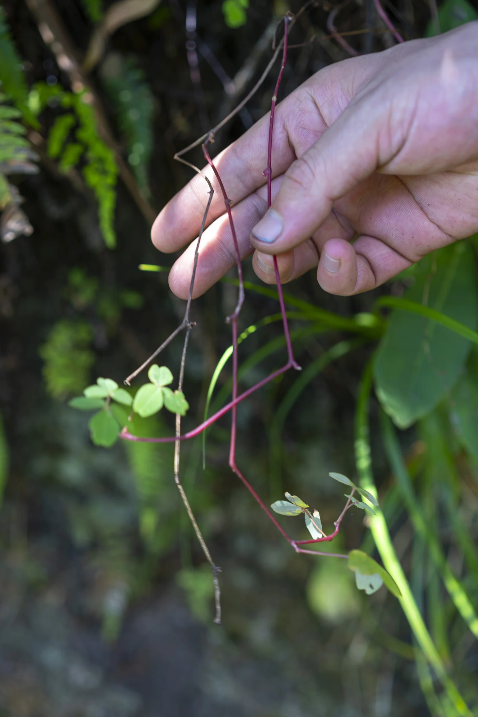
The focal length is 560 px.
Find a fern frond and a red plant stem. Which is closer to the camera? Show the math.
Fern frond: at (81, 150), depth ~ 26.0 cm
Red plant stem: at (269, 187), depth ~ 18.2 cm
Compare the depths: 18.2 < 26.0
Closer: red plant stem
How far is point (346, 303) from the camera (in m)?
0.334
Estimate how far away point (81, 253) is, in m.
0.329
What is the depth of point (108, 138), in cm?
25.9
